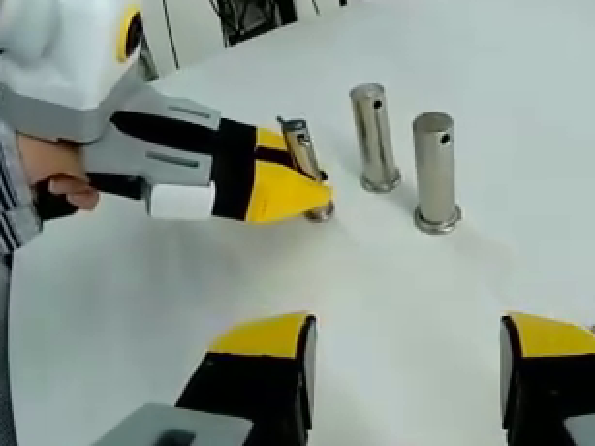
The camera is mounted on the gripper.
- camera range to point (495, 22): 16.1 inches
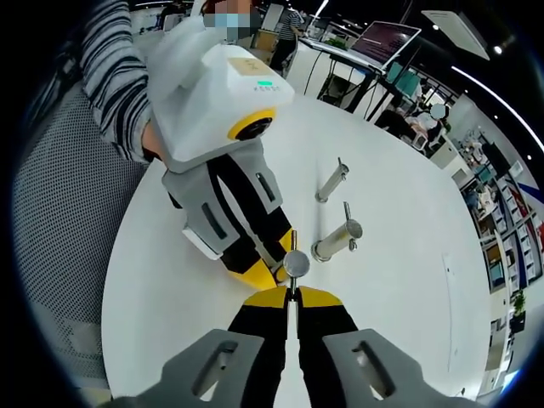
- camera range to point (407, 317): 7.1 inches
